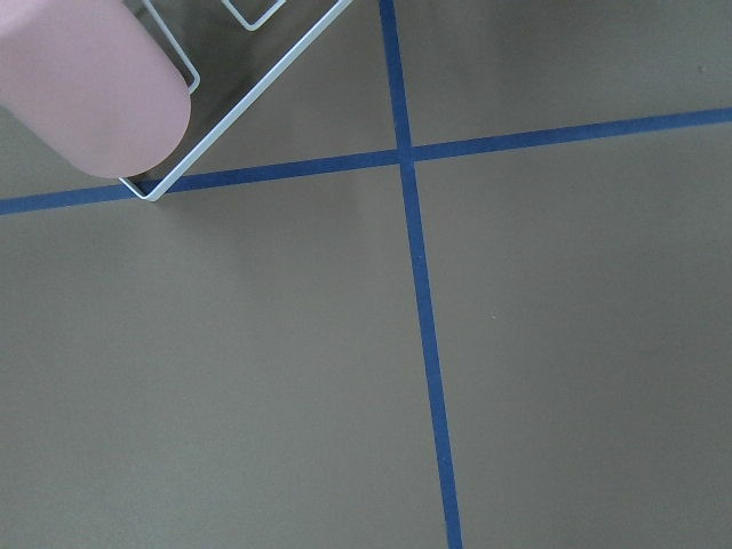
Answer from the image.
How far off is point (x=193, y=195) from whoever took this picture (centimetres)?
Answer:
~35.0 cm
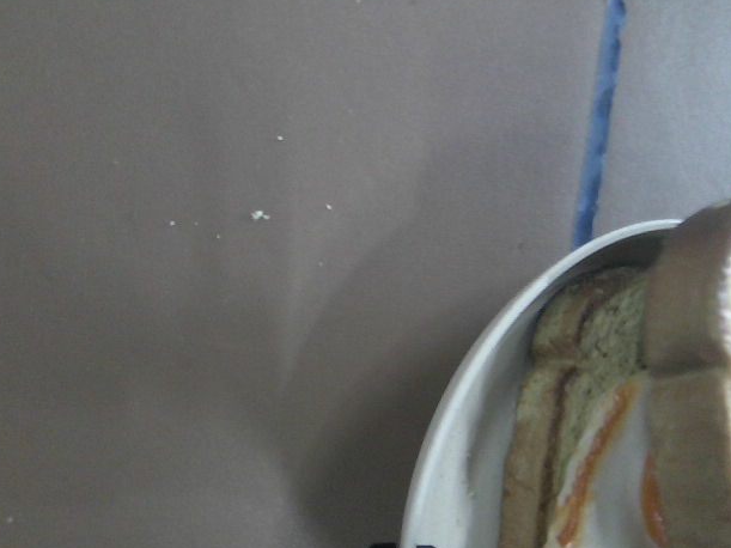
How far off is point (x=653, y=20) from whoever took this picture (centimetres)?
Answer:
~21.4 cm
